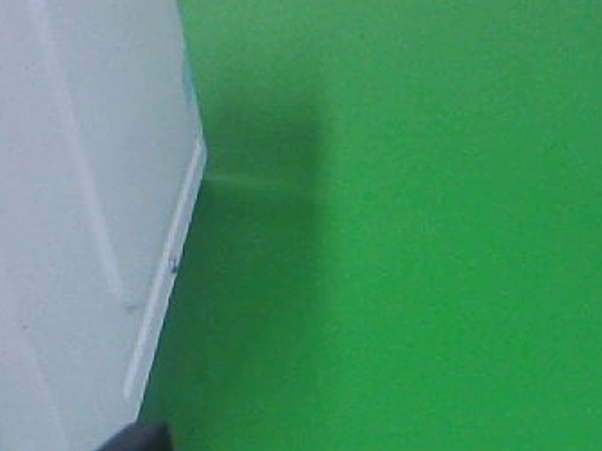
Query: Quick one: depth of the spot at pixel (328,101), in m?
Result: It's 0.604m away.
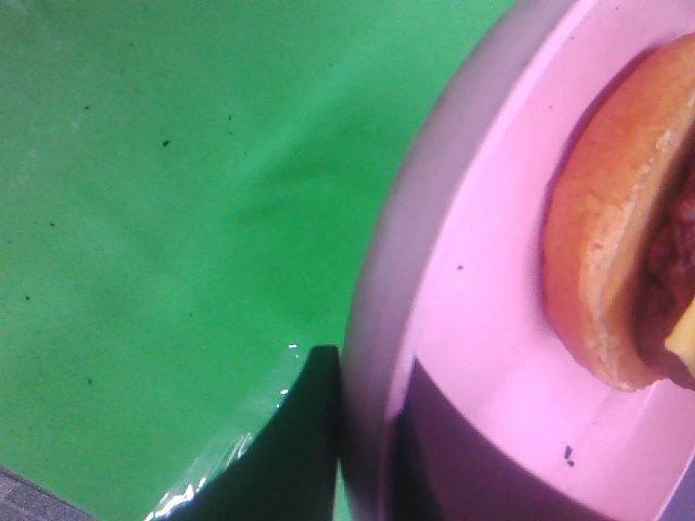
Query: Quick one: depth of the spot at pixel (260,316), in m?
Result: It's 0.278m away.
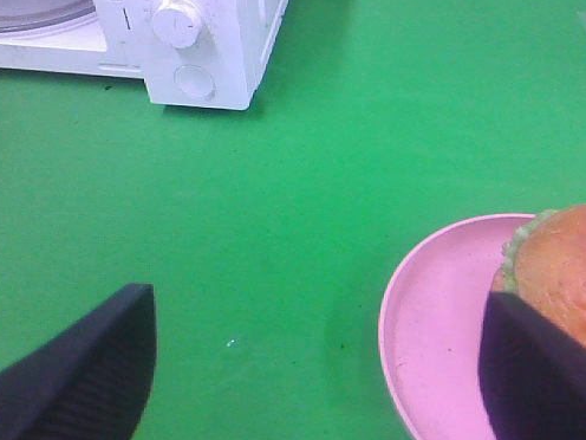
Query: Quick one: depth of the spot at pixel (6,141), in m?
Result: It's 0.545m away.
